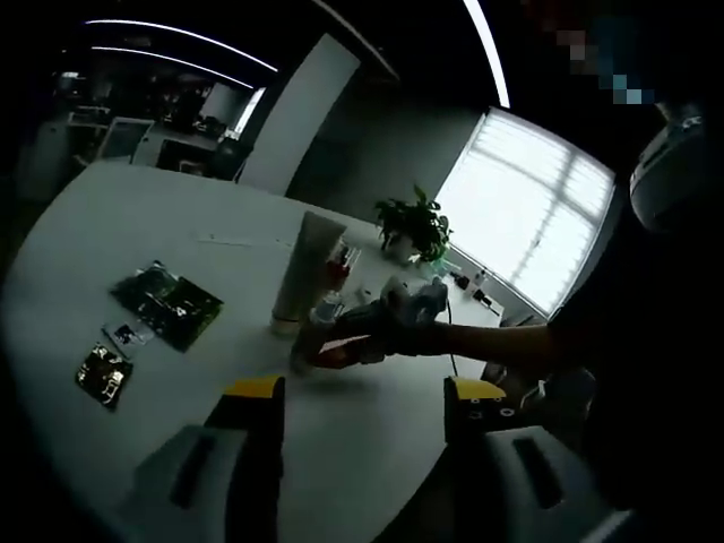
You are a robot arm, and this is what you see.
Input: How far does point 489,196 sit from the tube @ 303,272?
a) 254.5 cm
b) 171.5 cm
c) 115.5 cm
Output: a)
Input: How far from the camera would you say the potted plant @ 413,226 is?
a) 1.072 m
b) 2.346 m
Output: a)
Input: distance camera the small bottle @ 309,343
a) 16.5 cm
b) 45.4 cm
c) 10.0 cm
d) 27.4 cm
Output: d)
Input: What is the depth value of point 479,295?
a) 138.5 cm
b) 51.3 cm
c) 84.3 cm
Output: a)
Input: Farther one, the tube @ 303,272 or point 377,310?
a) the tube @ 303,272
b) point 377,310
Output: b)
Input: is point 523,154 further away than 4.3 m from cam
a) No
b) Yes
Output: a)
